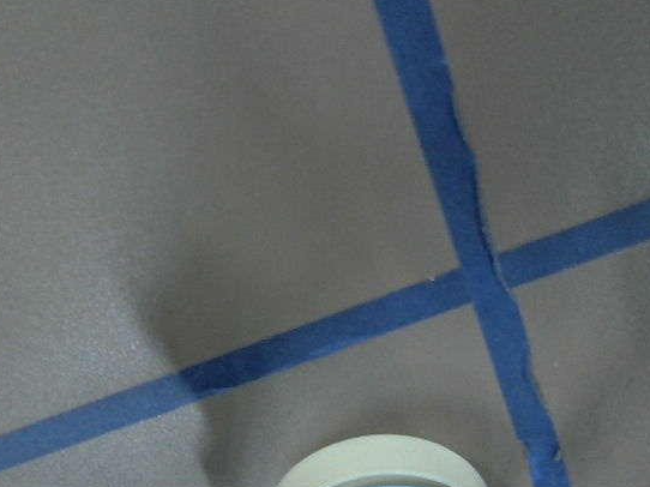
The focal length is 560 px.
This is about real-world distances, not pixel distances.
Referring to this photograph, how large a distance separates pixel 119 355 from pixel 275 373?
4.1 cm

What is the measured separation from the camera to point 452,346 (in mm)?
149

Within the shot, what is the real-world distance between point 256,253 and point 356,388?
0.048m

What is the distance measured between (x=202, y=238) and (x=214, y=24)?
0.159 ft

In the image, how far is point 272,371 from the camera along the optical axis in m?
0.150

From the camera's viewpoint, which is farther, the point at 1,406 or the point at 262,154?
the point at 1,406

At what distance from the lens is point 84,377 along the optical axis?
0.490 ft

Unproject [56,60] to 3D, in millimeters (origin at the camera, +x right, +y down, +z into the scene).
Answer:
(-58, -39, 121)

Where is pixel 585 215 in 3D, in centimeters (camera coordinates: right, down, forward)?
(6.4, -0.7, 13.7)

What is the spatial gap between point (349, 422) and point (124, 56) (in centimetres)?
10.9

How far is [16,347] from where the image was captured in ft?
0.477

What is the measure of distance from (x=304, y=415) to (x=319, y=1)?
4.17 inches

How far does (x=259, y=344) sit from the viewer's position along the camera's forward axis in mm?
147

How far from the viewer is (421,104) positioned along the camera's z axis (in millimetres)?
126

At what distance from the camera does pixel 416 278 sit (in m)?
0.141

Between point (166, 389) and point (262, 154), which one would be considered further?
point (166, 389)

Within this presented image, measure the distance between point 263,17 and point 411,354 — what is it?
0.299 feet

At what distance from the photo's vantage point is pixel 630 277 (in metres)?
0.143

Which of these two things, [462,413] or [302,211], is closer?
[302,211]

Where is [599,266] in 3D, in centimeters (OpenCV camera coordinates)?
(7.0, 0.6, 14.2)

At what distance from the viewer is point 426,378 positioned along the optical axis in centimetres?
15.2
